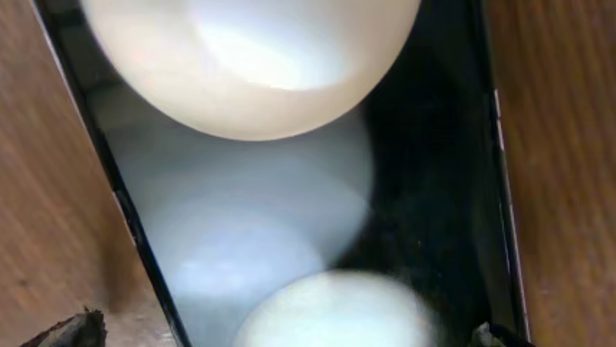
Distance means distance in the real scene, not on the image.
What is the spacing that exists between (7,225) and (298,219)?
0.204 feet

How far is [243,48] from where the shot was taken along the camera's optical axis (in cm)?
7.7

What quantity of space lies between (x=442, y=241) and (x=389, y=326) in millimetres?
21

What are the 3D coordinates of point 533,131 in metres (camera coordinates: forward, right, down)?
(0.093, 0.044, -0.008)

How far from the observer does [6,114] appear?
0.09 metres

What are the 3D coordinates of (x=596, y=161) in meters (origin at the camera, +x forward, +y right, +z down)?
(0.095, 0.058, -0.002)

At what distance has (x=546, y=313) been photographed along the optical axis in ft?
0.35

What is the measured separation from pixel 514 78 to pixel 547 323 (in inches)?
2.24

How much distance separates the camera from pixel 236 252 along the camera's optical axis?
0.295 feet

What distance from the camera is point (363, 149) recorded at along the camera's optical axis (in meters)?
0.08

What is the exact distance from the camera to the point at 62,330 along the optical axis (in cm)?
8.2

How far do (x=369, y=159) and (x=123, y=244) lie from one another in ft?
0.18

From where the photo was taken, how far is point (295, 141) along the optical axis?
0.08 m

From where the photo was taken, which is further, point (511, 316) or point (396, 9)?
point (511, 316)

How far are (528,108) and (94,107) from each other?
82 millimetres

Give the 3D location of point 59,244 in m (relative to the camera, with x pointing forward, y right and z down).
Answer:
(0.098, -0.053, 0.015)

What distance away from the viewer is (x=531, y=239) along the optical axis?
0.326 feet

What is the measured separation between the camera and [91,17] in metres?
0.08

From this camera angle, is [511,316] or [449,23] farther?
[511,316]
